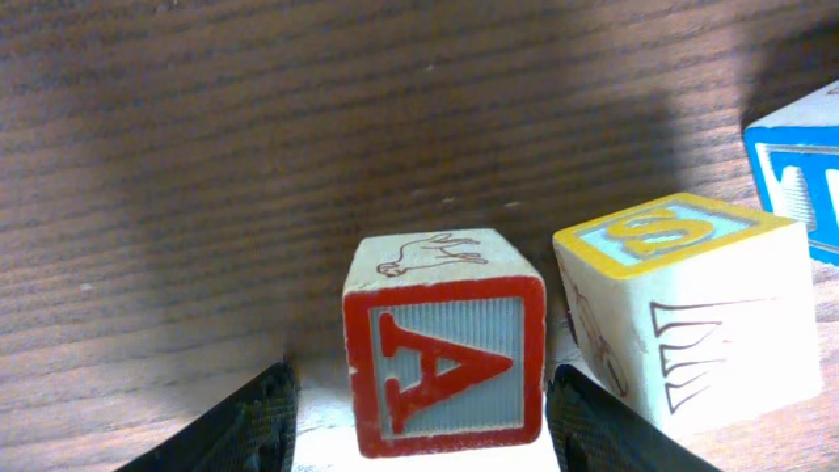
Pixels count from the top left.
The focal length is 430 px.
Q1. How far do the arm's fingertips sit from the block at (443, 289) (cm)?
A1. 4.3

